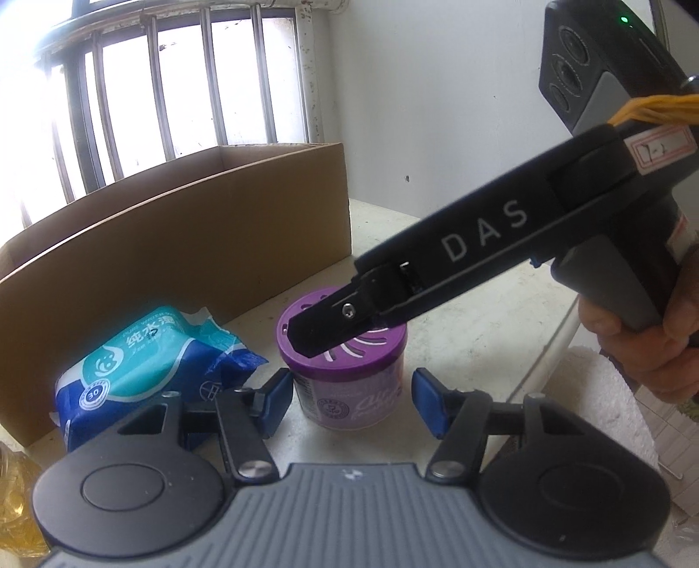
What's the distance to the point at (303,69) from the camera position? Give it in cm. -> 72.2
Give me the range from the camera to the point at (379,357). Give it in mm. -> 130
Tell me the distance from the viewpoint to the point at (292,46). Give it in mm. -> 693
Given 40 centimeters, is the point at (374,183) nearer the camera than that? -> no
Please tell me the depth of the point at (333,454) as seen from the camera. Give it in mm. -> 145
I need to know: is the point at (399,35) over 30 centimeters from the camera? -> yes
